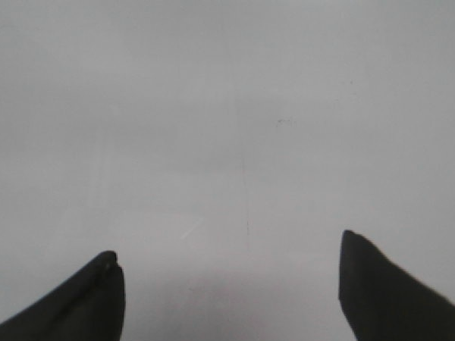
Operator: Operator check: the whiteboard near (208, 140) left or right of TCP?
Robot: Should be left.
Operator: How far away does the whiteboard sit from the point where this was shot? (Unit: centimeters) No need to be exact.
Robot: 29 cm from the camera.
